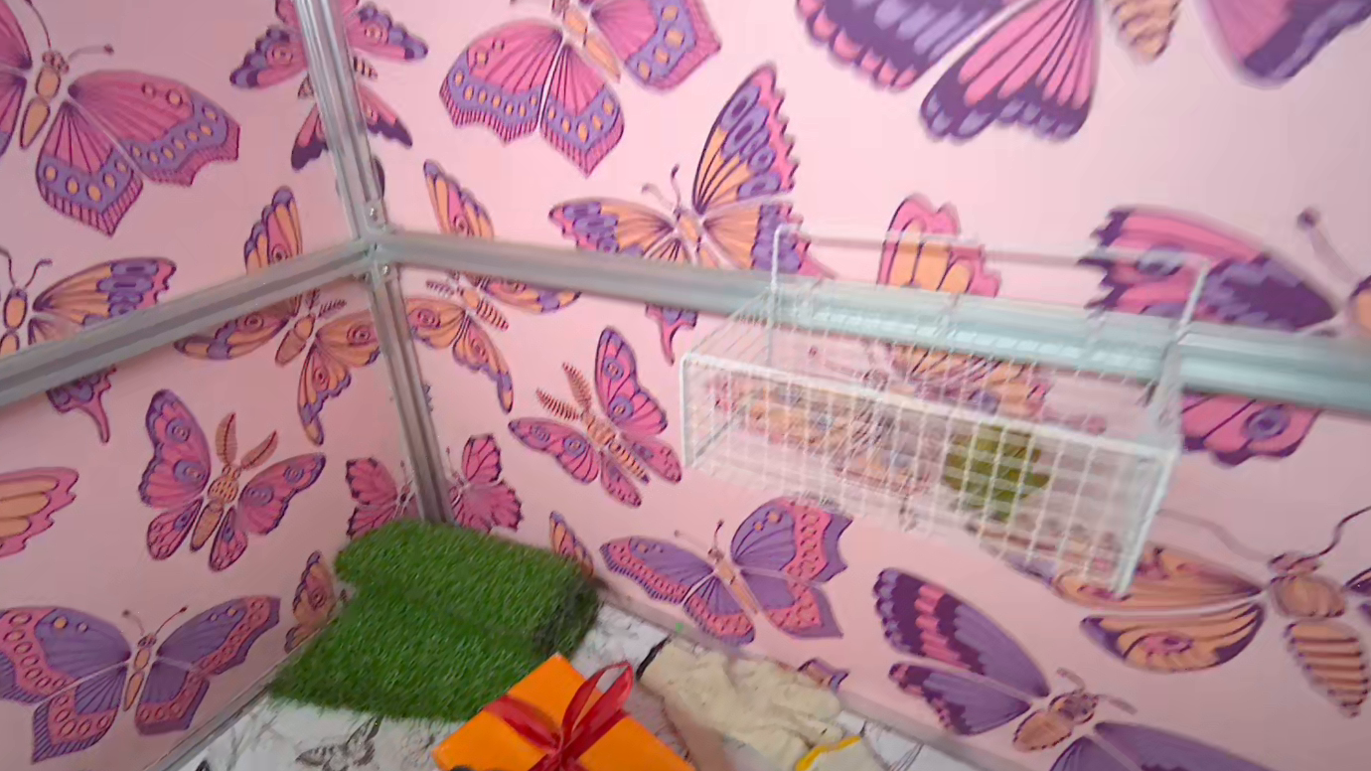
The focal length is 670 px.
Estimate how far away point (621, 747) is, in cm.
54.7
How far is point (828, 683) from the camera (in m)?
0.741
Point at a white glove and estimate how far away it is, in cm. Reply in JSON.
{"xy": [757, 702], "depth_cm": 69.7}
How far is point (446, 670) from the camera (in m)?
0.760
